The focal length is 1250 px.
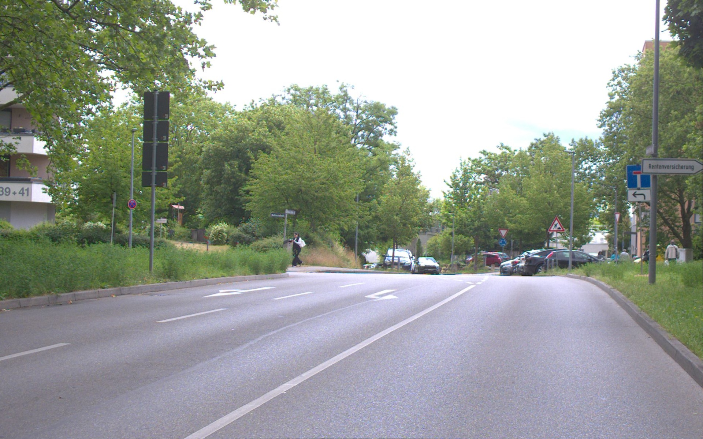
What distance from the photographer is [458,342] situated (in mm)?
14533

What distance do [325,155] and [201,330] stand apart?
168ft

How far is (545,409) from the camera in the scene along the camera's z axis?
963 cm

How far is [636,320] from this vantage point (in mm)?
18352

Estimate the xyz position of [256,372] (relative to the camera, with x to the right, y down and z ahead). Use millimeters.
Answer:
(-852, 1445, 11553)

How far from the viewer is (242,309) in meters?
19.3

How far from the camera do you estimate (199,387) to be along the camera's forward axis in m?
10.6

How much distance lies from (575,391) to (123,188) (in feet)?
164

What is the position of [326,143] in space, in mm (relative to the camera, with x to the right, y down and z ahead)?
(-1329, -4175, 74149)

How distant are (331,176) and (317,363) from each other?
54.7 metres

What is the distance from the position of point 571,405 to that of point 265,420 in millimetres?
2535

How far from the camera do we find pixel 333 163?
6701 centimetres

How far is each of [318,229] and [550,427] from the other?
2367 inches

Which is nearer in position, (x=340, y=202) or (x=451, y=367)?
(x=451, y=367)

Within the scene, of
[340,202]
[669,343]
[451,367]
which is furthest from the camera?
[340,202]

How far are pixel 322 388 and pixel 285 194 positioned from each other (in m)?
54.2

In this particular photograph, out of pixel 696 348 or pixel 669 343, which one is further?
pixel 669 343

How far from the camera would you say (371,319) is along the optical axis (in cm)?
1772

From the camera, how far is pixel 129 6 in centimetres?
2073

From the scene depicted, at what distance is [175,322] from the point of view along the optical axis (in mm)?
16532

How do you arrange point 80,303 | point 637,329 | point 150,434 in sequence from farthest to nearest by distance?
point 80,303, point 637,329, point 150,434

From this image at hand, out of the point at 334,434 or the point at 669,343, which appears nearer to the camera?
the point at 334,434

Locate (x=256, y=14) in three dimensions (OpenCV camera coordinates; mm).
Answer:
(-1809, -3875, 24389)
